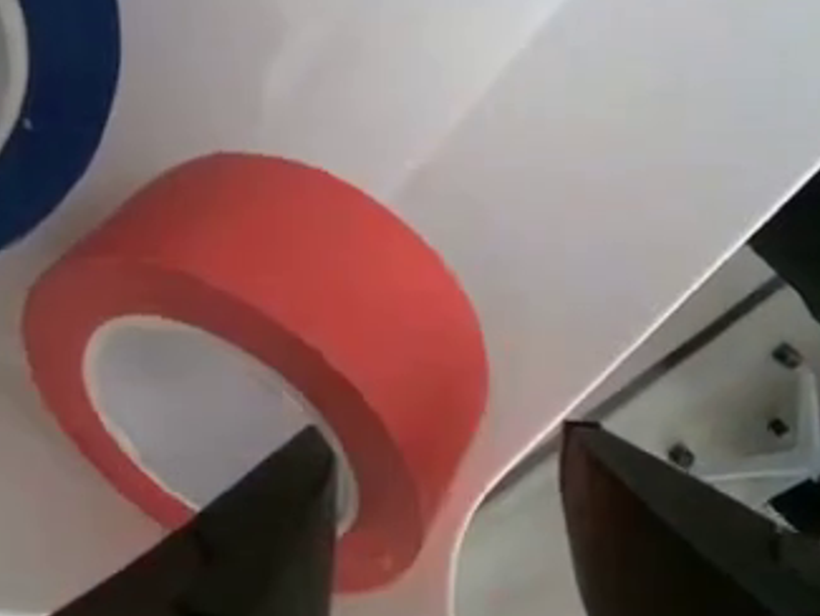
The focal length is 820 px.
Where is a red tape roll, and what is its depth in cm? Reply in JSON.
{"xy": [276, 339], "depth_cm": 9.0}
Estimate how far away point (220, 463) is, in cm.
12.0
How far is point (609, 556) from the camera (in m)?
0.09
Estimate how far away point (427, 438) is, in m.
0.10
